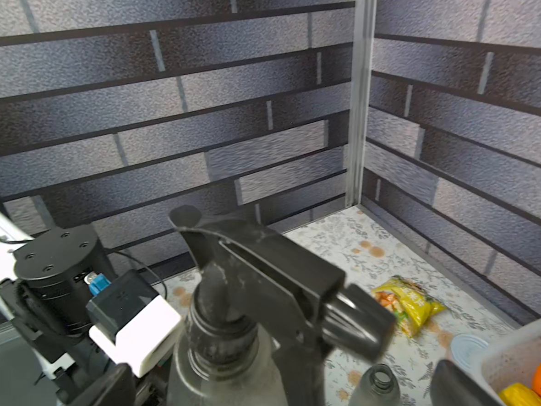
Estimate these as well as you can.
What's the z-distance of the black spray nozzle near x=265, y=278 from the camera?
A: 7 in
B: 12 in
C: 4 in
C
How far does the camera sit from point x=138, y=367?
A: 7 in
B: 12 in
A
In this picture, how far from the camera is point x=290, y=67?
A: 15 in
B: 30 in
B
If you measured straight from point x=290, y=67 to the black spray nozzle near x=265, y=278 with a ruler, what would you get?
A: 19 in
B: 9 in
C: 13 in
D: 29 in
D
